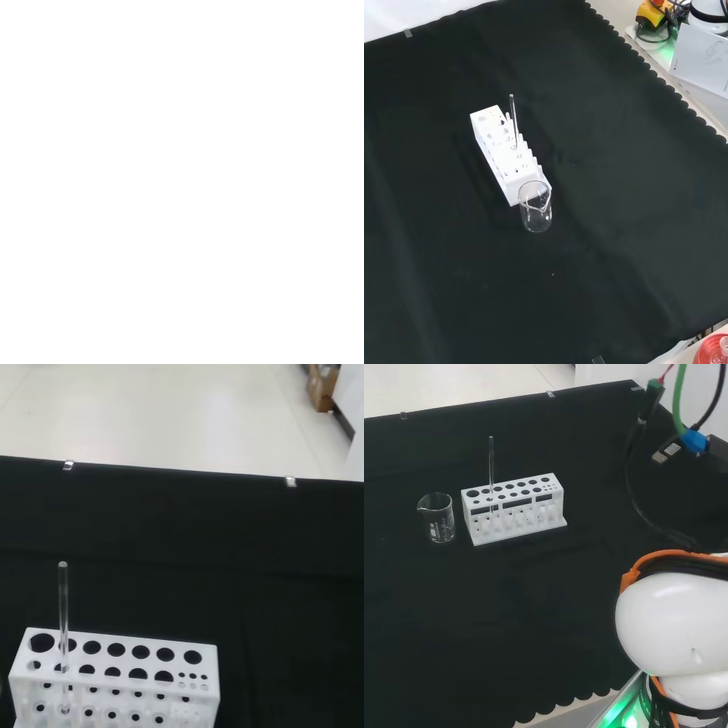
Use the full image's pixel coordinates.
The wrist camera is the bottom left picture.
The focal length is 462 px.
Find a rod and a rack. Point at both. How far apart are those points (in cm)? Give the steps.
Rod: pixel (62, 614), depth ≈ 45.0 cm
Rack: pixel (117, 682), depth ≈ 50.0 cm
Offset across the image ≈ 9.5 cm
Depth offset = 50.0 - 45.0 = 5.0 cm
Distance = √(offset across the image² + depth offset²) = √(9.5² + 5.0²) = 10.7 cm
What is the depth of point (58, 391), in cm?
345.1
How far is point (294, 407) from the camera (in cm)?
347.9
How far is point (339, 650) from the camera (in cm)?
66.4
